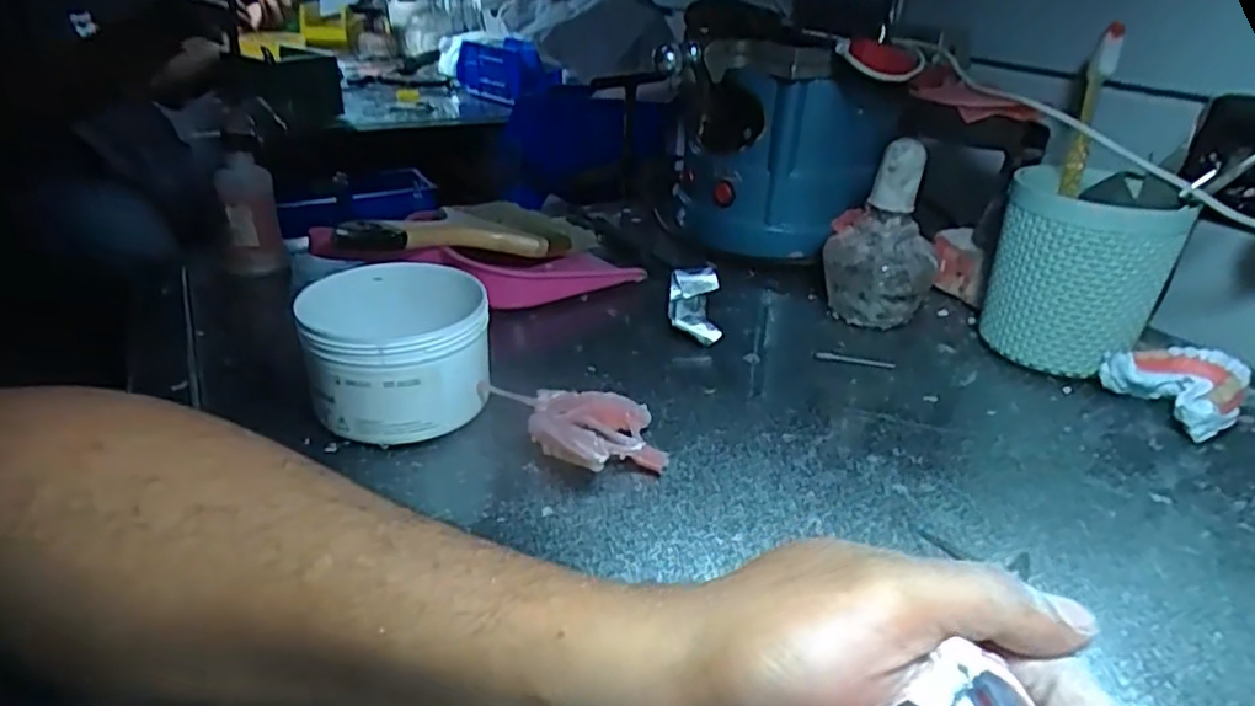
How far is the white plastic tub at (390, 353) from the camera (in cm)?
39.1
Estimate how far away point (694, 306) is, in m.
0.493
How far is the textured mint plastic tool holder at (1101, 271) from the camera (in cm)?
46.9
